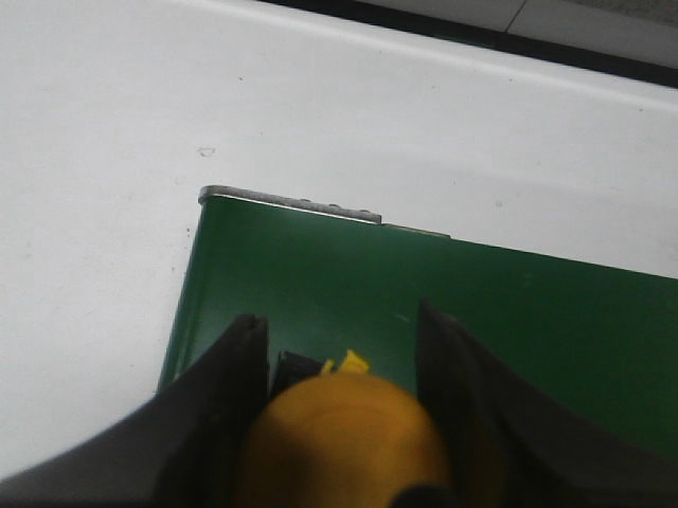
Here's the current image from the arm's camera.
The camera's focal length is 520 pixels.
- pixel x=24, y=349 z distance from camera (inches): 10.1
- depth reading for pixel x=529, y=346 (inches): 8.8
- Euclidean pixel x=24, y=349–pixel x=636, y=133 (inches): 15.5
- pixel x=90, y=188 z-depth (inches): 11.3
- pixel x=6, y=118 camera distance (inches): 11.6
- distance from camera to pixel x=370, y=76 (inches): 13.5
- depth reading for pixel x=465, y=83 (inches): 13.9
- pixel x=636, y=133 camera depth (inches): 14.2
